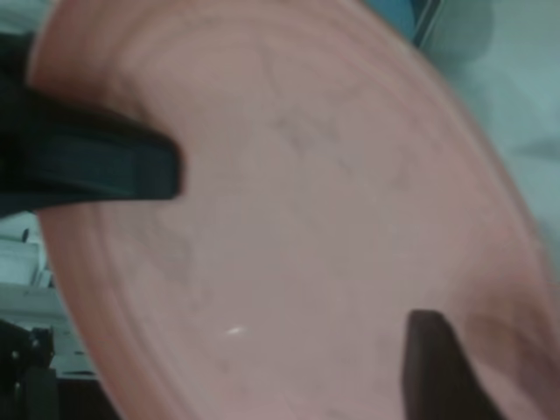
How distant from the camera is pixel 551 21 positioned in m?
0.27

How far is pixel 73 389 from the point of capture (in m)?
0.58

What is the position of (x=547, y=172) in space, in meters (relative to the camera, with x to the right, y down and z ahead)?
(0.131, -0.020, 0.259)

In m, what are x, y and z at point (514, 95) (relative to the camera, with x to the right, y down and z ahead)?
(0.125, -0.062, 0.282)

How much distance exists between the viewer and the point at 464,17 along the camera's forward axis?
0.32m

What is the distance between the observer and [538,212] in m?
0.26

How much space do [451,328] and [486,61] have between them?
9.21 inches

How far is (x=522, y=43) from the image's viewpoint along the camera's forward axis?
0.28 metres

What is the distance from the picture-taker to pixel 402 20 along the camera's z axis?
30.6 centimetres

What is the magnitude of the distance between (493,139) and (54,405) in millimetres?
486

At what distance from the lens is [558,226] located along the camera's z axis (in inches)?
9.83

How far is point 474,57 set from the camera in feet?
1.01

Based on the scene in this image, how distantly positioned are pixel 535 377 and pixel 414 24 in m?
0.24

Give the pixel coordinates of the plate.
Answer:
(306, 219)

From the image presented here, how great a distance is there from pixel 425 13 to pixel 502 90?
68mm
